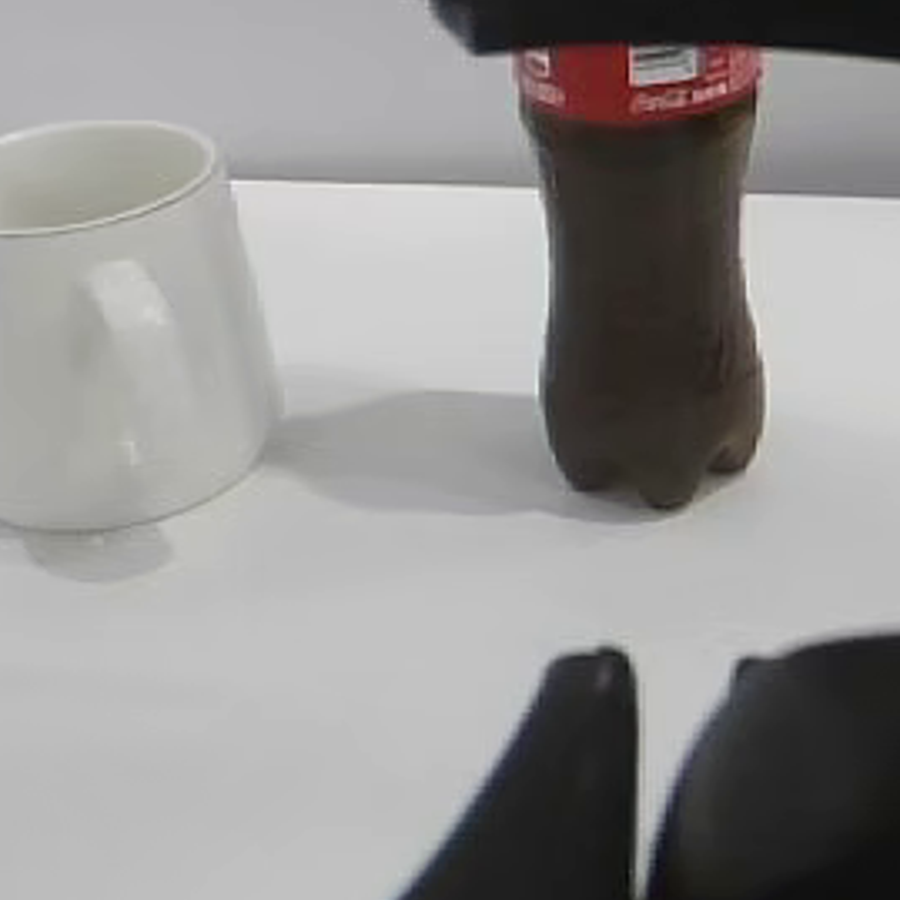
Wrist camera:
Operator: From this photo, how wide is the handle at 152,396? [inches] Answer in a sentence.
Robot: For the handle at 152,396, the width is 0.8 inches.
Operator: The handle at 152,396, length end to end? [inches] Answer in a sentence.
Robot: The span of the handle at 152,396 along its longest direction is 2.0 inches.
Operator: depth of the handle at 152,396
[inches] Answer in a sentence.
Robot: The handle at 152,396 is at a depth of 16.6 inches.
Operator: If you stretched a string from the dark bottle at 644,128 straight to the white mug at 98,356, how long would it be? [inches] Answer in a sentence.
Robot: The actual distance between the dark bottle at 644,128 and the white mug at 98,356 is close to 5.9 inches.
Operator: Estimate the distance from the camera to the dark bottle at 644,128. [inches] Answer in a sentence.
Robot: Along the camera's viewing axis, the dark bottle at 644,128 is 15.5 inches out.
